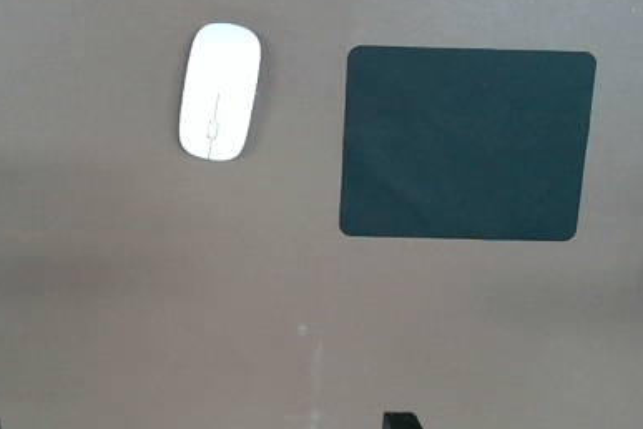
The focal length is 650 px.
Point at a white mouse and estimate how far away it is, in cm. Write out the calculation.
Pixel: (225, 52)
Edges: (209, 158), (230, 23)
Size in pixels = sqrt((230 - 209)^2 + (158 - 23)^2) = 137 px
Actual size ≈ 11.2 cm
Depth = focal length * actual size / size in pixels = 650 * 11.2 / 137 = 53.1 cm
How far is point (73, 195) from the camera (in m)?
0.56
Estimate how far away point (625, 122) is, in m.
0.54
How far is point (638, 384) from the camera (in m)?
0.59
